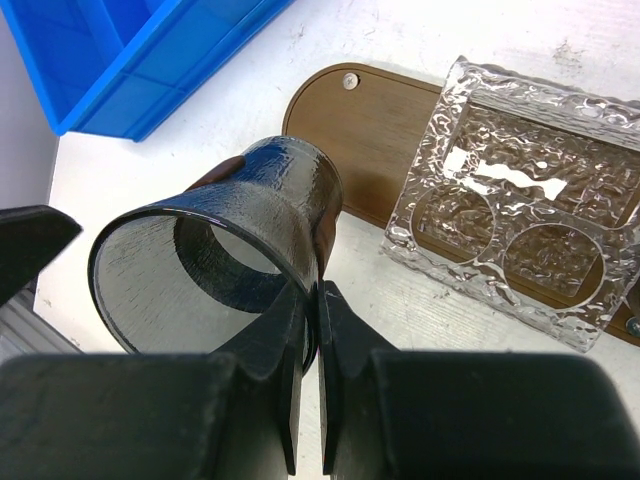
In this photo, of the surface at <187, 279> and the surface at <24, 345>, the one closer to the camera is the surface at <187, 279>.
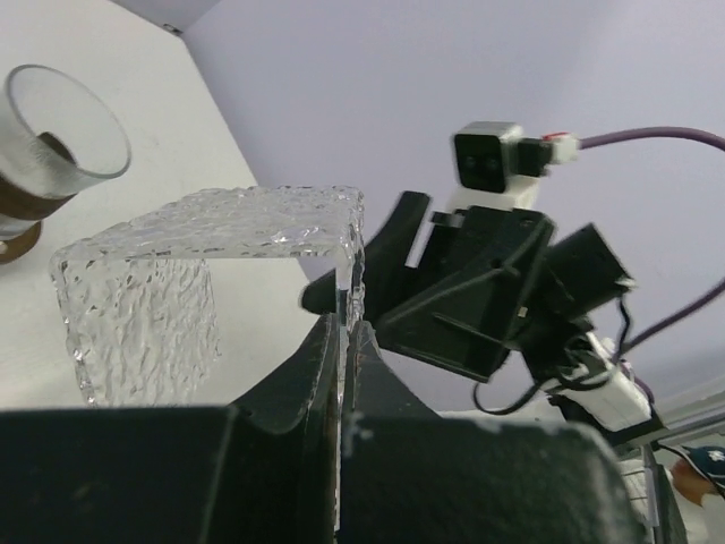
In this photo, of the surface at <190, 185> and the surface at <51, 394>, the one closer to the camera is the surface at <51, 394>.
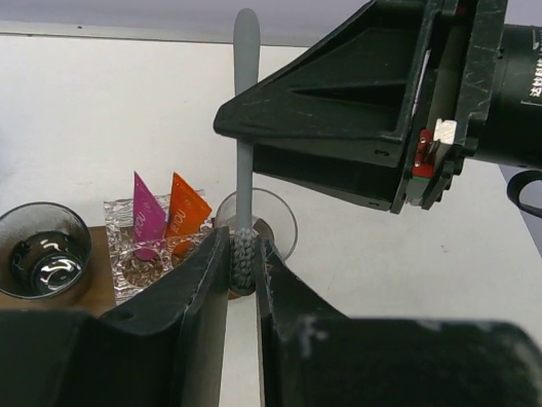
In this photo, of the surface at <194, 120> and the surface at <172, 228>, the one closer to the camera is the surface at <172, 228>.
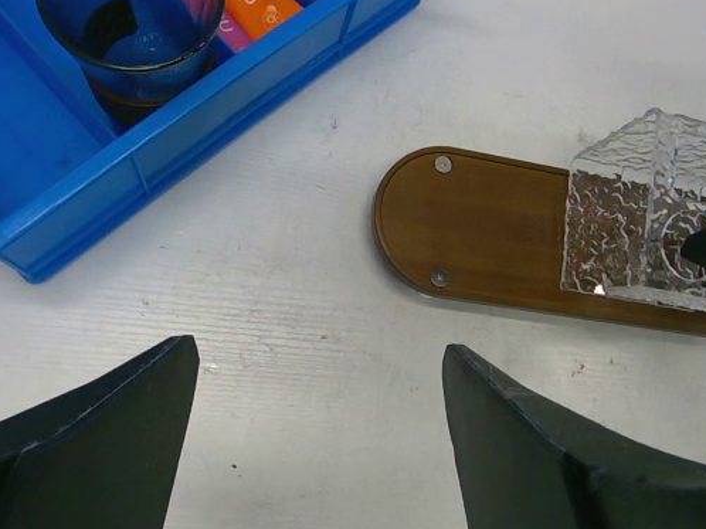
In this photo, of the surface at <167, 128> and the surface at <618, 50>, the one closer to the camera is the surface at <167, 128>.
